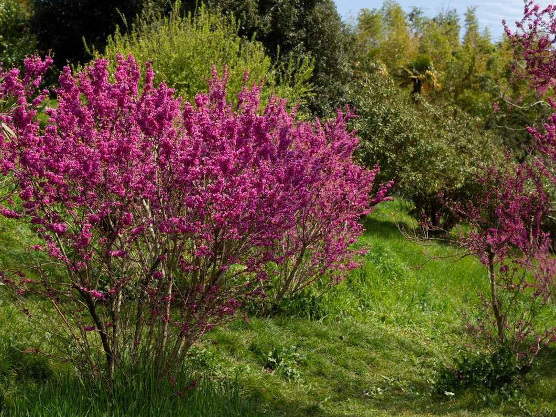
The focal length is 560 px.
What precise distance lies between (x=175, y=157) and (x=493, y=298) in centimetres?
429

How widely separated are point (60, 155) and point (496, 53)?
123 feet

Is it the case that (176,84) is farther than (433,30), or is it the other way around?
(433,30)

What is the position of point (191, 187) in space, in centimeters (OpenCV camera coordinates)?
(-59, -14, 385)

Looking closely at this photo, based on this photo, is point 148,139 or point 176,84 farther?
point 176,84

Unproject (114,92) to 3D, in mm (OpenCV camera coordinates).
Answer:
(-1113, -792, 3836)

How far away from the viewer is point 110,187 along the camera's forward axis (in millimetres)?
3665

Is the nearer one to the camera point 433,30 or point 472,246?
point 472,246

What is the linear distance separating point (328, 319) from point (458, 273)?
476cm

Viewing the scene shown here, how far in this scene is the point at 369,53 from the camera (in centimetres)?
3462

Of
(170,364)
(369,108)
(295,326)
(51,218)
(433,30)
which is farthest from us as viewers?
(433,30)

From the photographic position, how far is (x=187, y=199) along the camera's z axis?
344 cm

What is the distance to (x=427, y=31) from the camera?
4319 centimetres

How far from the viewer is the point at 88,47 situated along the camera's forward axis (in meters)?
21.4

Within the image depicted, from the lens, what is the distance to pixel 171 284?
405 centimetres

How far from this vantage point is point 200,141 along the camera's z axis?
11.9 feet

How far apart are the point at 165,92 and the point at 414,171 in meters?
12.7

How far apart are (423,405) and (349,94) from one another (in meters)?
13.8

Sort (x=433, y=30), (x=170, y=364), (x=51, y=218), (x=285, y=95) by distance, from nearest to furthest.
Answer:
(x=51, y=218) < (x=170, y=364) < (x=285, y=95) < (x=433, y=30)

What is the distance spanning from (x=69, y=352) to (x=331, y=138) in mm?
4535

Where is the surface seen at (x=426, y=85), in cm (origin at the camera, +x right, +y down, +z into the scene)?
(849, -704, 3171)

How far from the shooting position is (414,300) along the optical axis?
9.20 m

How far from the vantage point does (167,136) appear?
3.65m
